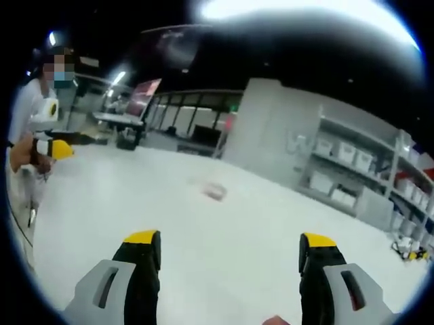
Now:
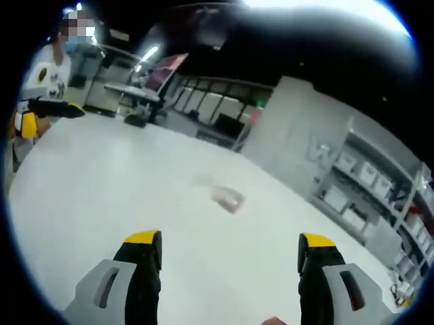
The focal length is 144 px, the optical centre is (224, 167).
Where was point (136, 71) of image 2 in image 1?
[109, 96]
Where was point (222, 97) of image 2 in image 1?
[195, 108]
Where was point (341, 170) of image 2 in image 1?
[320, 155]
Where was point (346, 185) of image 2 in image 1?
[328, 168]
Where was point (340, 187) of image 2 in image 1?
[323, 171]
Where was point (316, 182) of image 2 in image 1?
[298, 171]
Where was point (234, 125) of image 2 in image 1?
[211, 134]
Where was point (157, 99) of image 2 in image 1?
[141, 123]
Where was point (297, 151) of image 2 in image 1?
[275, 147]
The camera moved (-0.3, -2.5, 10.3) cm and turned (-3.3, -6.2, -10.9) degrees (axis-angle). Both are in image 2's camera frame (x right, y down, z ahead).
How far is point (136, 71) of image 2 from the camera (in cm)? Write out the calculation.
In image 1: (109, 96)
Lens distortion: too large to triangulate
Depth by eye ≈ 331.8 cm
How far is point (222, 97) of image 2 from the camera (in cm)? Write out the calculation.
In image 1: (195, 108)
Lens distortion: too large to triangulate
Depth by eye ≈ 415.9 cm
